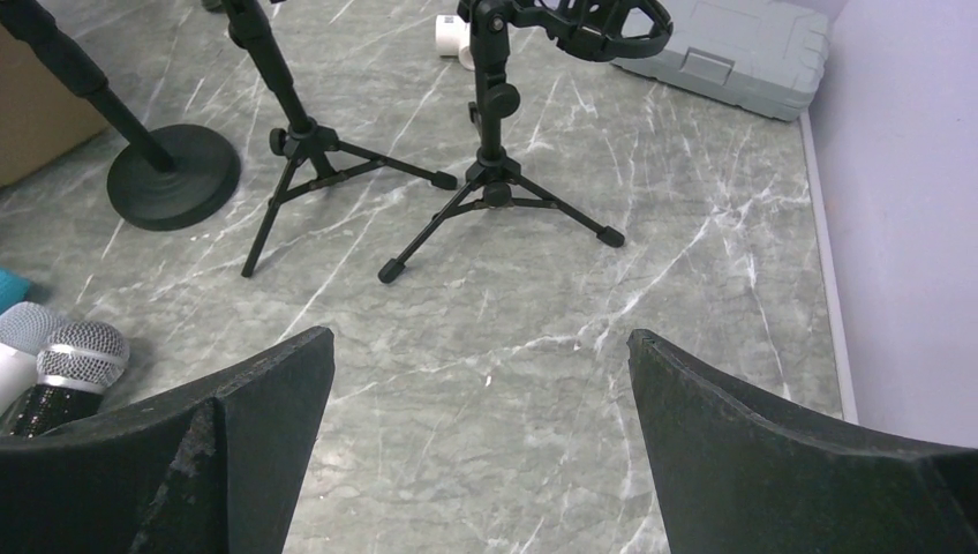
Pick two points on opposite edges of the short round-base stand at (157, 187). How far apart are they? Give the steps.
Actual span ≈ 10.9 cm
Endpoints: (119, 213), (229, 142)
Apparent span = √((229 - 119)² + (213 - 142)²) = 131 px
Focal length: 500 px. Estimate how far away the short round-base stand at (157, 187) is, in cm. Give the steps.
Distance from the camera = focal length × actual span / apparent span = 500 × 10.9 / 131 = 41.6 cm
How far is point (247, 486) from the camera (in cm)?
9.9
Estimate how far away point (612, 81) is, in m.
0.509
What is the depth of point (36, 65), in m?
0.390
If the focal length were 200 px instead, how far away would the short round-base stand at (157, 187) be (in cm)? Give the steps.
Distance from the camera = focal length × actual span / apparent span = 200 × 10.9 / 131 = 16.6 cm
